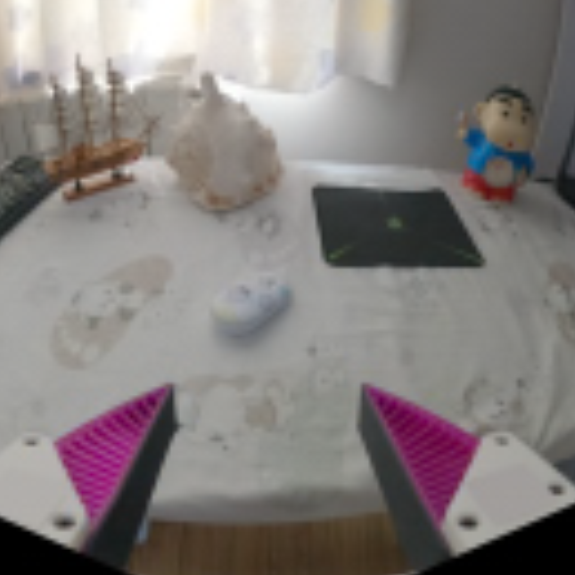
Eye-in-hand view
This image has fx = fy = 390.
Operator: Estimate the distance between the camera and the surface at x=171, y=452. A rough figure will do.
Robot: 314 mm
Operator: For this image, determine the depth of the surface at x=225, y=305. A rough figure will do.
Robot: 413 mm
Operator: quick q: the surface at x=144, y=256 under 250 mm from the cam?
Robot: no
